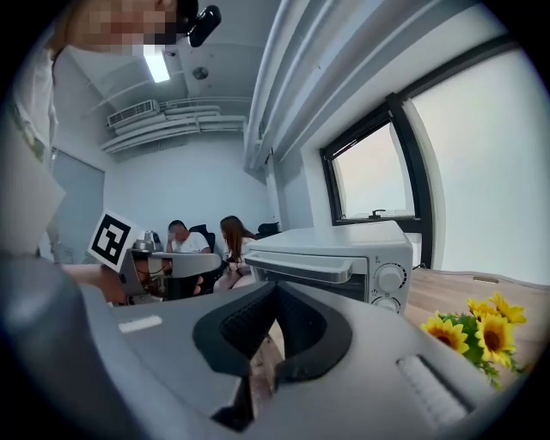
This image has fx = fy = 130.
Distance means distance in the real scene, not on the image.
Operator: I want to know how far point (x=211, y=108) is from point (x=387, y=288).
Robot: 8.7ft
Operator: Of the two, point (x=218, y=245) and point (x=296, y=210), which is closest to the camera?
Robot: point (x=296, y=210)
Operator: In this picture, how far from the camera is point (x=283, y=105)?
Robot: 2.9ft
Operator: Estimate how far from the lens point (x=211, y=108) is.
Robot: 5.2ft
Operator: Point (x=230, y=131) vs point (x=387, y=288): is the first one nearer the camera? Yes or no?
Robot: no
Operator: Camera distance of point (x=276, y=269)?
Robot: 1.0ft
